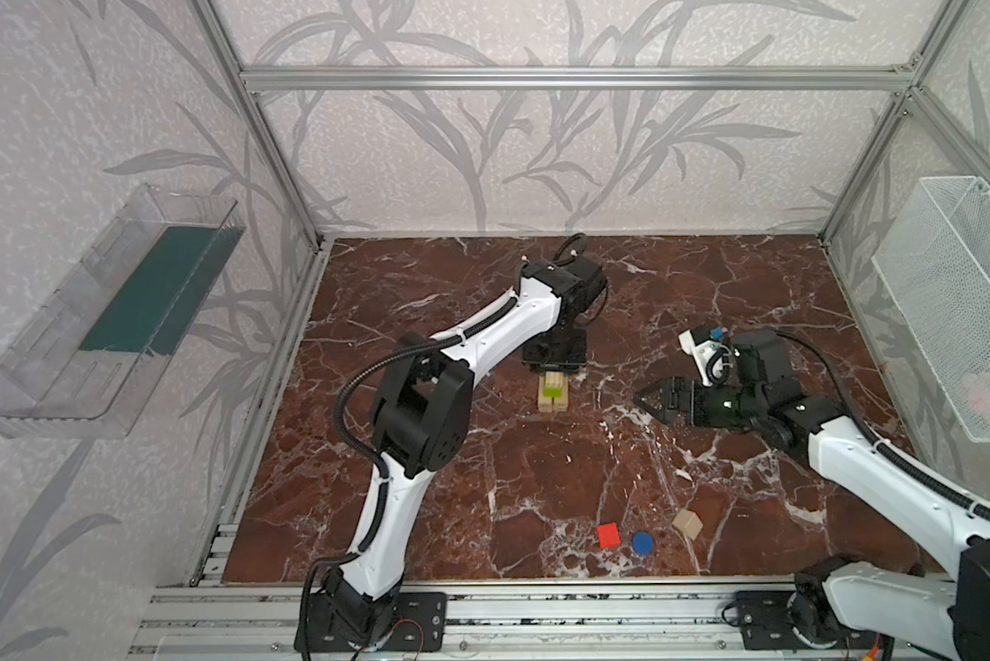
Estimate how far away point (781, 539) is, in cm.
82.9
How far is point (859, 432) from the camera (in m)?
0.575
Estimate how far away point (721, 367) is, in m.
0.773
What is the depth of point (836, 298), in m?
1.139
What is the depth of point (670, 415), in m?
0.744
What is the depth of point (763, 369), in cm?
66.7
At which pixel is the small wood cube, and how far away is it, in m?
(689, 523), 0.826 m
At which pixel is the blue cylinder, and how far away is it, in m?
(642, 542), 0.824 m
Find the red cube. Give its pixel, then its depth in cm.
(607, 534), 82.6 cm
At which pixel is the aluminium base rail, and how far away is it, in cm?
(571, 617), 76.5 cm
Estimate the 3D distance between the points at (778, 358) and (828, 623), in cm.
32.4
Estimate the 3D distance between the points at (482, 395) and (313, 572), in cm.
38.0
